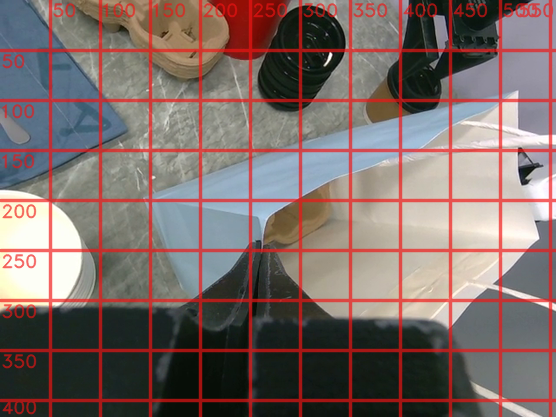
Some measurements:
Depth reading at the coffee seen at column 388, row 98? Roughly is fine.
Roughly 19 inches.

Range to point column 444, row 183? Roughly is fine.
Somewhere near 11 inches.

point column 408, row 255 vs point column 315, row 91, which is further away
That's point column 315, row 91.

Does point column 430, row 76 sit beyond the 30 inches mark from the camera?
Nope.

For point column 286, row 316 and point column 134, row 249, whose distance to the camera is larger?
I'd go with point column 134, row 249.

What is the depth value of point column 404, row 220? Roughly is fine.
Roughly 14 inches.

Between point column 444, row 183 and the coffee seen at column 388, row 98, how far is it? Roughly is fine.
Just about 9 inches.

